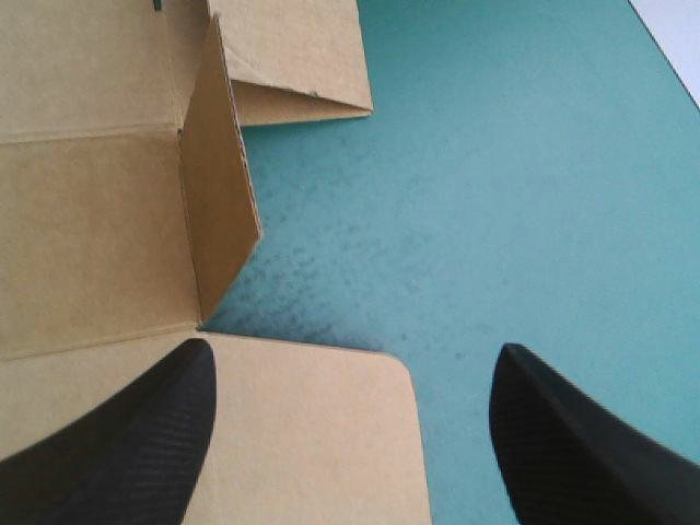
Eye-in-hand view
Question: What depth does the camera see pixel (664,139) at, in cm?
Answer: Roughly 35 centimetres.

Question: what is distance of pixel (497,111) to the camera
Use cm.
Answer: Looks like 32 centimetres.

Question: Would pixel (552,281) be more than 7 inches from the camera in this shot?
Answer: Yes.

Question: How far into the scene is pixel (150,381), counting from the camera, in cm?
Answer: About 10 centimetres.

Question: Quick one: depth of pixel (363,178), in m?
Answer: 0.29 metres or so.

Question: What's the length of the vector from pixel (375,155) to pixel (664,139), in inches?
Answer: Somewhere around 8 inches.

